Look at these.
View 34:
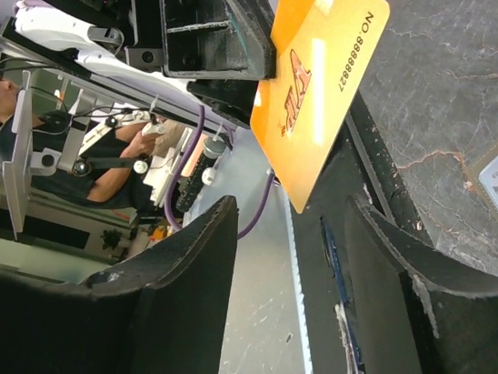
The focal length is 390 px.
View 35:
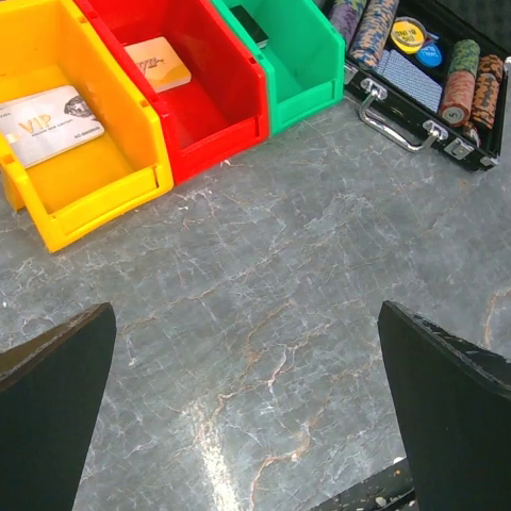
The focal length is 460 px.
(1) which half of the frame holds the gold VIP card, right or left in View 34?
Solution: right
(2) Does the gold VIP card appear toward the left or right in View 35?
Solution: left
